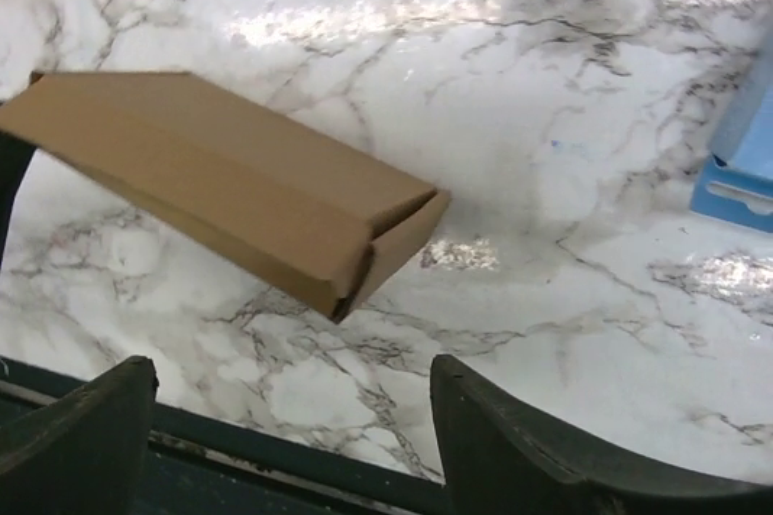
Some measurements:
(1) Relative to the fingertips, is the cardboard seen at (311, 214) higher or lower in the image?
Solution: higher
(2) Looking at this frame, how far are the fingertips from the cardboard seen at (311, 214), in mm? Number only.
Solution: 42
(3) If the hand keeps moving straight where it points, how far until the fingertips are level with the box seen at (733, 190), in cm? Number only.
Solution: 5.3
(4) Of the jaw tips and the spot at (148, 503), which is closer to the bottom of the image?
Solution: the spot at (148, 503)
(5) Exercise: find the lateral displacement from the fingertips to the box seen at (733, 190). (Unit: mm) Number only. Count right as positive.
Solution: 135
